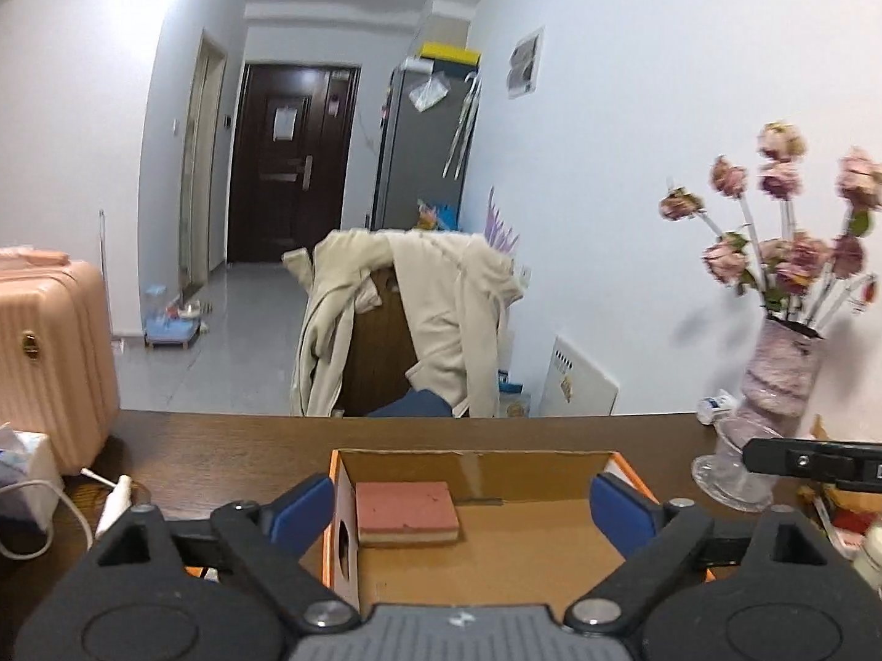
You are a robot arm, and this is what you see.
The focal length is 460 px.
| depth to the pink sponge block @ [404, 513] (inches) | 17.2 |
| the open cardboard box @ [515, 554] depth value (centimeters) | 44.6 |
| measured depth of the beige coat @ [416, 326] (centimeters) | 112.7 |
